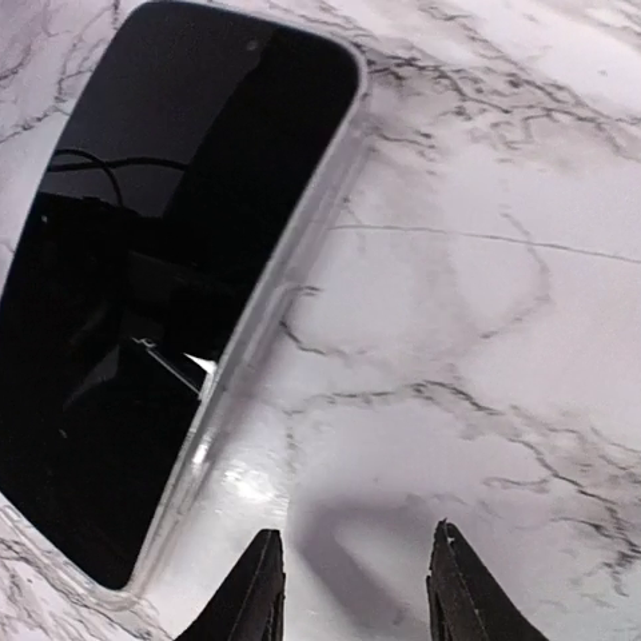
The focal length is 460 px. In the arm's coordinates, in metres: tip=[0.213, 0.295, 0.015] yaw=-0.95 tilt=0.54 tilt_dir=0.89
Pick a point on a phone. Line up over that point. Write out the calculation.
Phone: pixel (163, 293)
Where the gripper would land: (359, 540)
Offset right in the image: about -0.039 m
Offset up in the image: about 0.057 m
Image right, in the arm's axes = (cos(yaw), sin(yaw)) = (cos(-0.95), sin(-0.95)) = (0.582, -0.813)
Image up, in the arm's axes = (-sin(yaw), cos(yaw)) = (0.813, 0.582)
Move = offset right * image right + offset up * image up = -0.039 * (0.582, -0.813) + 0.057 * (0.813, 0.582) = (0.024, 0.065) m
New position = tip + move = (0.213, 0.295) + (0.024, 0.065) = (0.237, 0.360) m
Distance to move = sqrt(0.024^2 + 0.065^2) = 0.069 m
Lined up before moving (within 0.02 m)? 0.069 >= 0.02, so no
